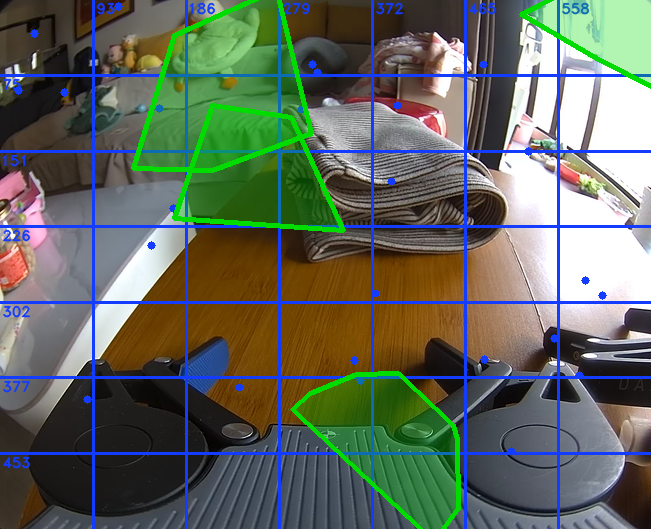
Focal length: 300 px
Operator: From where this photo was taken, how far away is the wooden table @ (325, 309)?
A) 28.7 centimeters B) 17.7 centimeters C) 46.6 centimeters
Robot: B
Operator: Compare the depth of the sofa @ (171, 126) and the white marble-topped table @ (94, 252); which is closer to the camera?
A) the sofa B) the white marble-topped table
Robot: B
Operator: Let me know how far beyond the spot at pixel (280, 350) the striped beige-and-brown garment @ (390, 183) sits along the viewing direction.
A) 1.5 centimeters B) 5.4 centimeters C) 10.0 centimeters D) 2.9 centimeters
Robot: D
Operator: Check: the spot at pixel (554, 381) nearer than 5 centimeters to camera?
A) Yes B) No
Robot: B
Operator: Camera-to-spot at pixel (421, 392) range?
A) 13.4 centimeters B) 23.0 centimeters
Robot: A
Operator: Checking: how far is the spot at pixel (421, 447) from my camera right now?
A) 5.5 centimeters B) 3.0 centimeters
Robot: A
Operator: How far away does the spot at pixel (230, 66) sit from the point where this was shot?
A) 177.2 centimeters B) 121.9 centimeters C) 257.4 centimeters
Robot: B
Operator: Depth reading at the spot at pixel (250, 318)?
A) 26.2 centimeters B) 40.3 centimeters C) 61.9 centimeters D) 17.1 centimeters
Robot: D
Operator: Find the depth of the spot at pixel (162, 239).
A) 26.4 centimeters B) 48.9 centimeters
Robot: B
